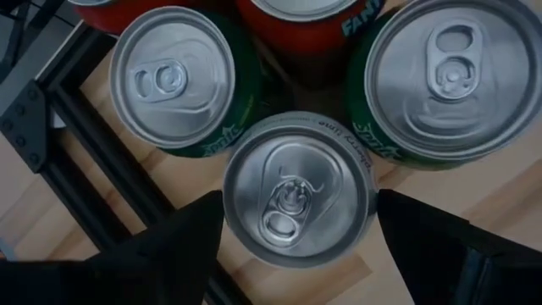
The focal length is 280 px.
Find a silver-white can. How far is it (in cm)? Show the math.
Pixel: (300, 185)
Opposite edges: (300, 112), (300, 267)
Size in the image = 267 − 112 = 155 px
Real size ≈ 5.9 cm
Depth = focal length × real size ÷ size in the image = 280 × 5.9 ÷ 155 = 10.7 cm
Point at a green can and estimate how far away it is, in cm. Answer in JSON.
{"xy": [189, 79], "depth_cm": 10.4}
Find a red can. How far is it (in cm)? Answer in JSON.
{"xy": [307, 29], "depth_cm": 9.9}
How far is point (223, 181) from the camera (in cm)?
10.8
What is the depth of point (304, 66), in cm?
13.4
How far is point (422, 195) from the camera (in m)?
0.21
